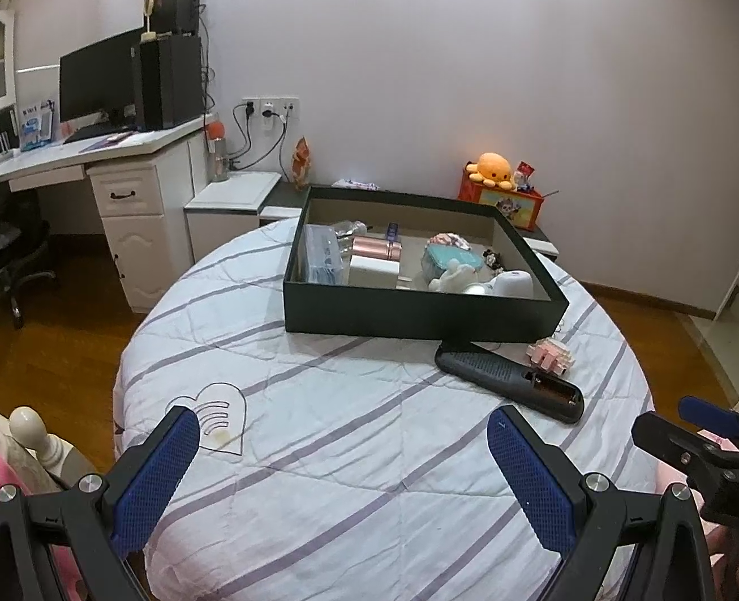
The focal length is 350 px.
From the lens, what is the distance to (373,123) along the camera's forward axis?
133.8 cm

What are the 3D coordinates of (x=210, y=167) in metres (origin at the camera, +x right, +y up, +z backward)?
(-0.665, 0.572, -1.292)

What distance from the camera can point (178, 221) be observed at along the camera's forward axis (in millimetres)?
1126

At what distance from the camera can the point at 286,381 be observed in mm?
268

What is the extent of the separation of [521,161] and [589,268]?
80.3 centimetres

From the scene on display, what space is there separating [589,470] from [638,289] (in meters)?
2.301

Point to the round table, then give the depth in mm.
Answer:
(377, 445), 234 mm

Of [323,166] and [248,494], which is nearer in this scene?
[248,494]

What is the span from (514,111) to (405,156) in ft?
1.791

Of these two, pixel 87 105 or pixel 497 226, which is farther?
pixel 87 105

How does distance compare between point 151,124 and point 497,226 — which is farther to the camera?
point 151,124

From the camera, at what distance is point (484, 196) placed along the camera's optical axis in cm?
130.4

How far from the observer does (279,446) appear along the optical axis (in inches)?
8.72

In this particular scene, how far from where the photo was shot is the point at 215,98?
4.017 feet

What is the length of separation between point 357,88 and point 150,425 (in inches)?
55.75

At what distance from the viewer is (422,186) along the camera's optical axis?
59.43 inches

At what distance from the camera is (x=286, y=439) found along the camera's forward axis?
0.227m

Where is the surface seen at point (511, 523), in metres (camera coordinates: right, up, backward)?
(0.102, -0.151, -0.190)
